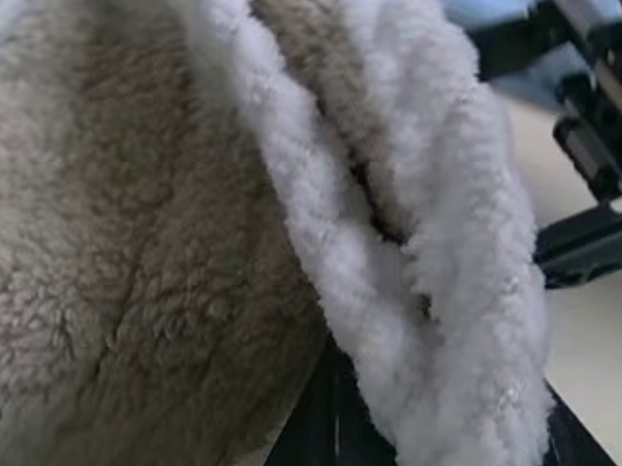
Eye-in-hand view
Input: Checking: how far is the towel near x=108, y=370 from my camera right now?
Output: Seen from the camera, the towel near x=108, y=370 lies at a depth of 8.9 cm.
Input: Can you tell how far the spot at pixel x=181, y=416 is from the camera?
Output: The distance from the camera to the spot at pixel x=181, y=416 is 9.0 cm.
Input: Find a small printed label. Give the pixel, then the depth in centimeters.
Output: The camera can't see the small printed label from here.
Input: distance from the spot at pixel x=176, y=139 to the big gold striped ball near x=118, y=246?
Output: I can't find the big gold striped ball in this picture.
